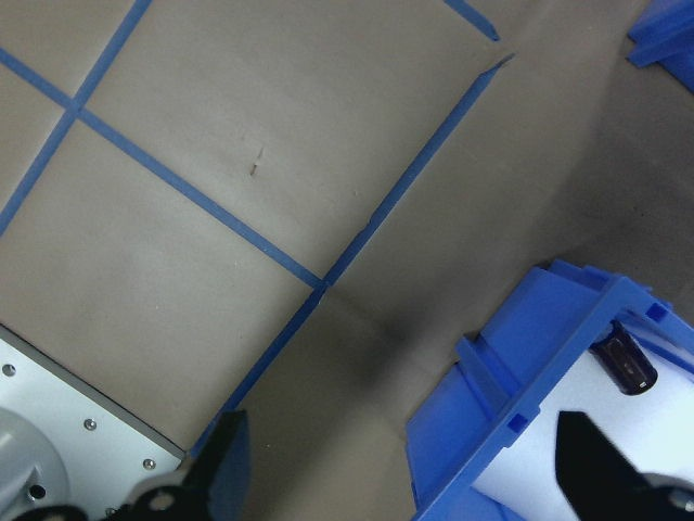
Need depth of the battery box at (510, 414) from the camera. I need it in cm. About 26.5 centimeters.
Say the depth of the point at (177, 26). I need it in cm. About 37.2 centimeters.
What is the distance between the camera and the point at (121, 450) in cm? About 42.4 centimeters.
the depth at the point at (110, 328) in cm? About 41.3 centimeters.
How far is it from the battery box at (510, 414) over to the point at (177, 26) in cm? About 34.9 centimeters.
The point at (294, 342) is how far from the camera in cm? About 41.4 centimeters.
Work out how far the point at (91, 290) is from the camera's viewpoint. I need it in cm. About 40.8 centimeters.
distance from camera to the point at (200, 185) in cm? About 39.3 centimeters.
